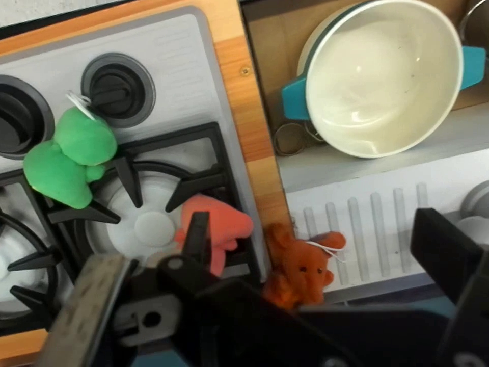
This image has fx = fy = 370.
I'd like the real length of the green toy @ [65, 159], please. (Unit: centimetres)
approximately 5.9 centimeters

closer one? the plush toy @ [300, 277] / the green toy @ [65, 159]
the green toy

